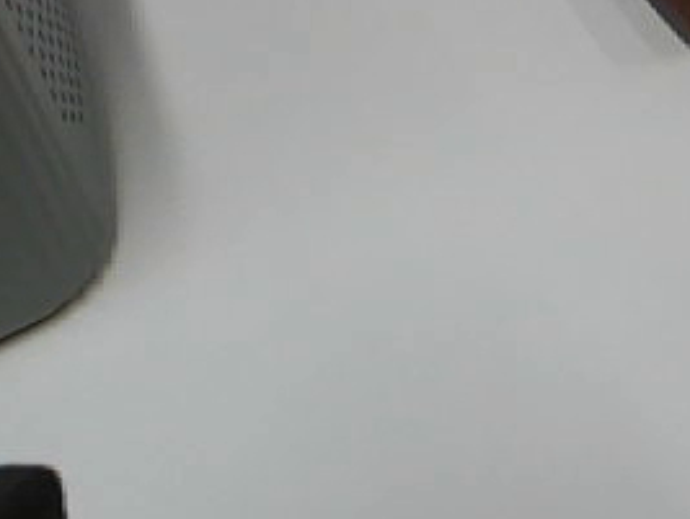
farther item, point 409,73 vs point 665,427 = point 409,73
point 246,491 camera distance = 42 centimetres
point 417,37 depth estimate = 55 centimetres
point 156,251 depth estimate = 50 centimetres
point 479,383 depth (from camera) = 43 centimetres
straight-line distance point 246,491 to point 479,383 = 8 centimetres
